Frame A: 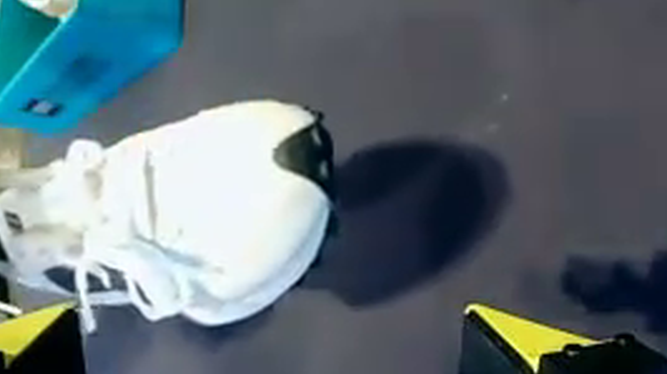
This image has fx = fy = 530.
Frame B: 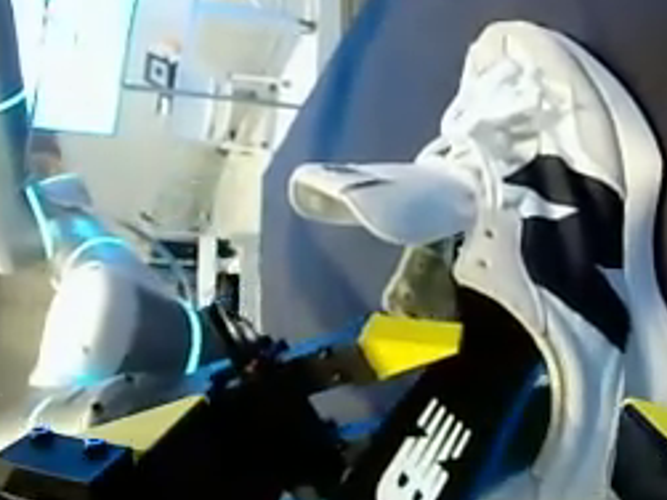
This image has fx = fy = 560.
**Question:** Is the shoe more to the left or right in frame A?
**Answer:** left

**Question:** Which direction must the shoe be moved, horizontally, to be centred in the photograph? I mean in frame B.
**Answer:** left

